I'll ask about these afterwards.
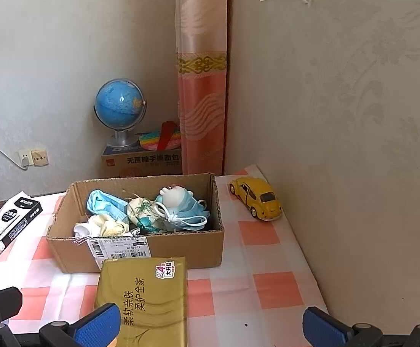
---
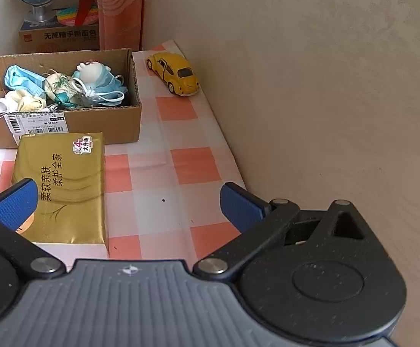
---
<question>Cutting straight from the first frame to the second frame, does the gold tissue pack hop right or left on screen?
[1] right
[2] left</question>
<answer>[2]</answer>
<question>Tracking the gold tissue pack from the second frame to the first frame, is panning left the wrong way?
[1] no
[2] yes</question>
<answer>[2]</answer>
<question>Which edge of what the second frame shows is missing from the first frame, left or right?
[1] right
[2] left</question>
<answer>[1]</answer>
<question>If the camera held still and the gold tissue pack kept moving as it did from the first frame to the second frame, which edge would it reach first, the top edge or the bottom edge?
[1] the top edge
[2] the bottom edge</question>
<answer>[1]</answer>
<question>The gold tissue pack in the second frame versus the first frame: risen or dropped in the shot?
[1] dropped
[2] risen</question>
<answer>[2]</answer>
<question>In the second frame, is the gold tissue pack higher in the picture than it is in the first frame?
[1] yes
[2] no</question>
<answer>[1]</answer>
